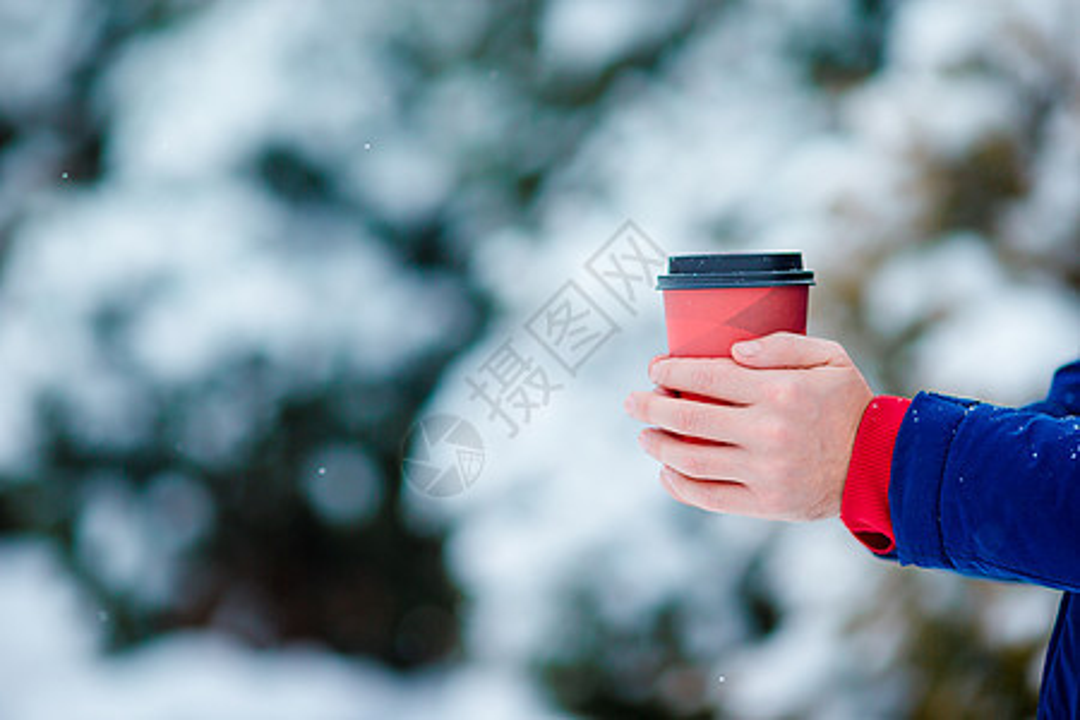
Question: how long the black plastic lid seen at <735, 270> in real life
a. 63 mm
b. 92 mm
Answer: b

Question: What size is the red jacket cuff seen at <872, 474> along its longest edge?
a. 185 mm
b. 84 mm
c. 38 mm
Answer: b

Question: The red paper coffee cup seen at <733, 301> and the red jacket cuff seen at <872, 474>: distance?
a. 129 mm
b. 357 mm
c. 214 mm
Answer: a

